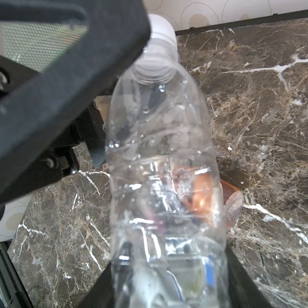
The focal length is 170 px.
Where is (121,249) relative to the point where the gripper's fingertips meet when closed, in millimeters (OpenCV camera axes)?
(-22, -17, -29)

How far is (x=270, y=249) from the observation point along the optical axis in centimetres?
21.0

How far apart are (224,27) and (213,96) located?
0.161 m

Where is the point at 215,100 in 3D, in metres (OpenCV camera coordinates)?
(0.119, -0.096, 0.318)

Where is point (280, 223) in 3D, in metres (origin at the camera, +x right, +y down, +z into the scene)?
(0.168, 0.085, 0.211)

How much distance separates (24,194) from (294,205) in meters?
0.275

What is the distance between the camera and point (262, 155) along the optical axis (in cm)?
24.5

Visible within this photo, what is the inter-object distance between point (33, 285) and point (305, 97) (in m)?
0.695

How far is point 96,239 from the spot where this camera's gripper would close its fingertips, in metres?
0.349

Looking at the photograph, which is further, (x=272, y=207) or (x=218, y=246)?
(x=272, y=207)

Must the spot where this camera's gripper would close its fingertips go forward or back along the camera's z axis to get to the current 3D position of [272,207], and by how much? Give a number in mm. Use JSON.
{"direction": "forward", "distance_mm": 126}

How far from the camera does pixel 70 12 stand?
50mm

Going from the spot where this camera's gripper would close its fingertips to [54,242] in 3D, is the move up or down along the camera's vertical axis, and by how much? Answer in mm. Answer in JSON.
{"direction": "down", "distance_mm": 160}

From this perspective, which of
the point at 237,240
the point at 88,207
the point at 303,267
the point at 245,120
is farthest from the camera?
the point at 88,207

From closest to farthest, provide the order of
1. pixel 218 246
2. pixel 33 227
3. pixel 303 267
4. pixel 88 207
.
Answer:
1. pixel 218 246
2. pixel 303 267
3. pixel 88 207
4. pixel 33 227

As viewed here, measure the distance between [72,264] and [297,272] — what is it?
1.409ft

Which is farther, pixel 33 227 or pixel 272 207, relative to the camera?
pixel 33 227

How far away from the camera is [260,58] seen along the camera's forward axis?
287 millimetres

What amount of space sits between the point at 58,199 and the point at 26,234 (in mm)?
154

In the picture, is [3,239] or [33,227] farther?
[3,239]

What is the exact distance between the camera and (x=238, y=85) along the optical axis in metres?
0.299

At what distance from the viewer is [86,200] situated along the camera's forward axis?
44.9 cm

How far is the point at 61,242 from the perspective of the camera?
46.1 centimetres

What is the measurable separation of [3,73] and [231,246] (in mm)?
285

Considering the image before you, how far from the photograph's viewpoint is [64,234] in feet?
1.514

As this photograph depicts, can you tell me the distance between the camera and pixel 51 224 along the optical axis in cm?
50.5

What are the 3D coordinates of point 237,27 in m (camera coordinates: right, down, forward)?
(0.173, -0.243, 0.334)
